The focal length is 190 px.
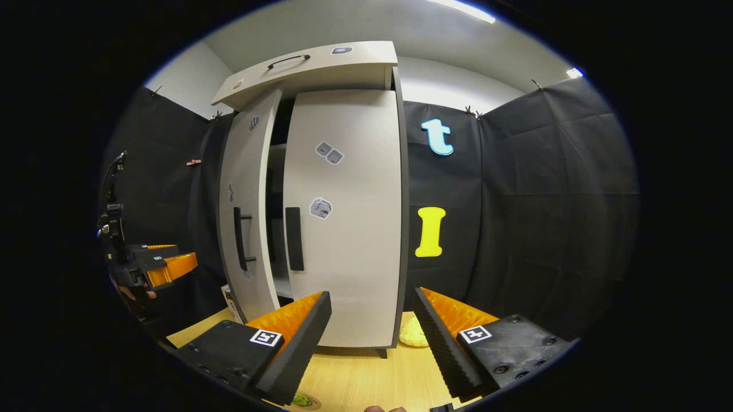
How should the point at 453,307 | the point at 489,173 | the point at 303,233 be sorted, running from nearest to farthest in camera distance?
1. the point at 453,307
2. the point at 303,233
3. the point at 489,173

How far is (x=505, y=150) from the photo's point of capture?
80.9cm

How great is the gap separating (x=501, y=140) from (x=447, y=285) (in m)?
1.127

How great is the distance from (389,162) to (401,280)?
0.304 m

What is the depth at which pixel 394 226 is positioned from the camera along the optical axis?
0.388m

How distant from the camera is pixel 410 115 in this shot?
3.384 ft

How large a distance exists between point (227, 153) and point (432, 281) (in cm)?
126.6

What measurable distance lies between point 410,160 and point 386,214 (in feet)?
2.485

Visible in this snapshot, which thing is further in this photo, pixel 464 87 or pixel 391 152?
pixel 464 87

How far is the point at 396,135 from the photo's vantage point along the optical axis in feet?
1.259

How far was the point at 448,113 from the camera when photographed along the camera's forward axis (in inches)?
41.49

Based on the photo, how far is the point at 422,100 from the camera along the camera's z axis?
3.537ft

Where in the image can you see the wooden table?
(355, 377)

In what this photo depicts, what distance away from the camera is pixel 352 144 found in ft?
1.237

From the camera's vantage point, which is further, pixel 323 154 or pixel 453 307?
pixel 323 154

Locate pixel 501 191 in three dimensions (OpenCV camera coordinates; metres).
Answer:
(0.789, -0.125, 0.872)

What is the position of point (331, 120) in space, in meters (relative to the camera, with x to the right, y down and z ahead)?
(-0.083, -0.237, 0.373)

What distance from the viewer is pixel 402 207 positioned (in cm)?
38.9
